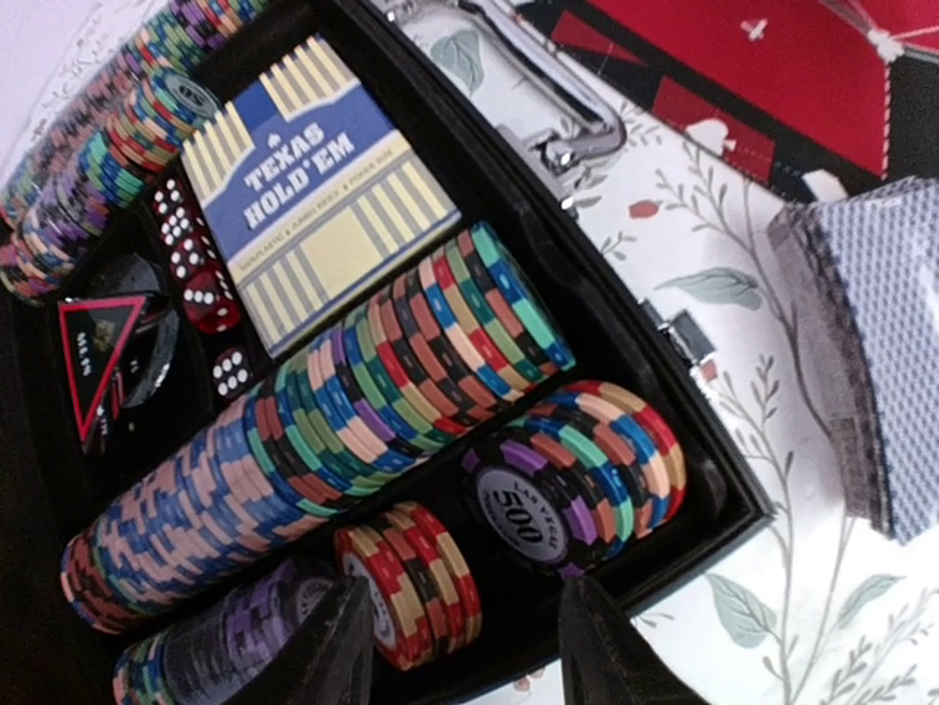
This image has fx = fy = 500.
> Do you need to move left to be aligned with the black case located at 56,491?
Yes
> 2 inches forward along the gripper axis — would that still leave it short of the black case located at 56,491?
No
